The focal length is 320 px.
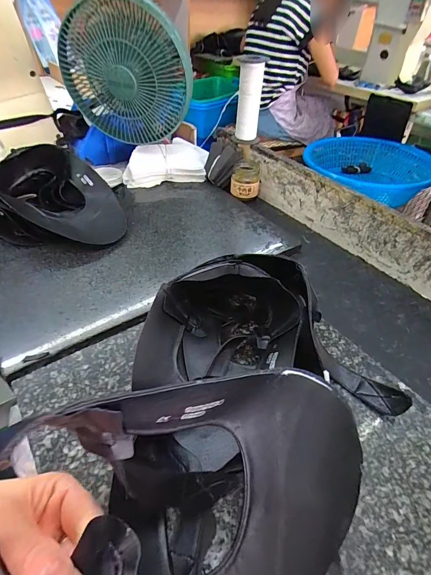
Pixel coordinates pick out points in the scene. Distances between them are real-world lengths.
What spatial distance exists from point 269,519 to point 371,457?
15.6cm

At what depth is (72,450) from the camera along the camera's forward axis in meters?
0.288

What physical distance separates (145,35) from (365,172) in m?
1.382

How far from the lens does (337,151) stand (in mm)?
1554

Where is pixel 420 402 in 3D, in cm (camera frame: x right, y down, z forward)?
(21.9, 12.3, 33.7)

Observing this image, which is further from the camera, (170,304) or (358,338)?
(358,338)

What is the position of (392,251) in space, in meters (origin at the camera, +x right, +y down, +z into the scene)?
(0.285, -0.057, 0.508)

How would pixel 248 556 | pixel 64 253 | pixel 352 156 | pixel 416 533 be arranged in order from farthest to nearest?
pixel 352 156, pixel 64 253, pixel 416 533, pixel 248 556

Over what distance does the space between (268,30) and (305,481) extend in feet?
5.492

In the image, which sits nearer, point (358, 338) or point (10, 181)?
point (358, 338)

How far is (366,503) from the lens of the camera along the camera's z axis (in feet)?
0.873

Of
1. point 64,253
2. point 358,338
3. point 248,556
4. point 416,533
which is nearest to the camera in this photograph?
point 248,556

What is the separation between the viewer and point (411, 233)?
474 mm

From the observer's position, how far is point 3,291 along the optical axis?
17.33 inches

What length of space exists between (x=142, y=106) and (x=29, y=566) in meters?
0.693

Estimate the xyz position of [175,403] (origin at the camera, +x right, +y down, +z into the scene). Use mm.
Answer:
(-19, 55, 149)

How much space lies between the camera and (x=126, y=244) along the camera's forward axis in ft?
1.751

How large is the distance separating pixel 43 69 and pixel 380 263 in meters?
2.065

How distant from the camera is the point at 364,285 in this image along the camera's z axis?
501 millimetres

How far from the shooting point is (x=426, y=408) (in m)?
0.333

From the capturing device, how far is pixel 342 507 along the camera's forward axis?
0.667 ft

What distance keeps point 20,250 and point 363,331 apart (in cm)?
54.0

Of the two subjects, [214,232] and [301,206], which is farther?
[301,206]
